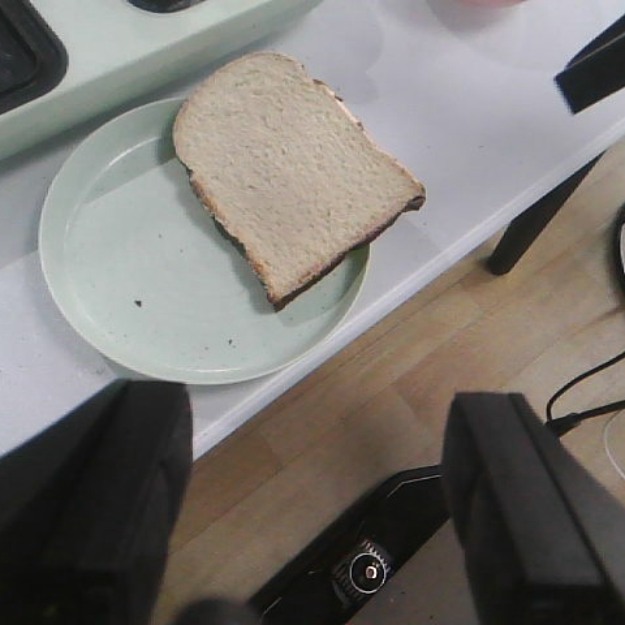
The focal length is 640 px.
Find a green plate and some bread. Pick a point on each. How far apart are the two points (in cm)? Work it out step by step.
Green plate: at (146, 279), depth ≈ 36.2 cm
Bread: at (285, 168), depth ≈ 38.0 cm
Gap in the image plane ≈ 10.2 cm
Depth gap = 38.0 − 36.2 = 1.8 cm
Distance = √(gap in the image plane² + depth gap²) = √(10.2² + 1.8²) = 10.4 cm
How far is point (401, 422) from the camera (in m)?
1.148
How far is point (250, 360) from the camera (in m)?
0.352
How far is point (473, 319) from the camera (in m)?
1.258
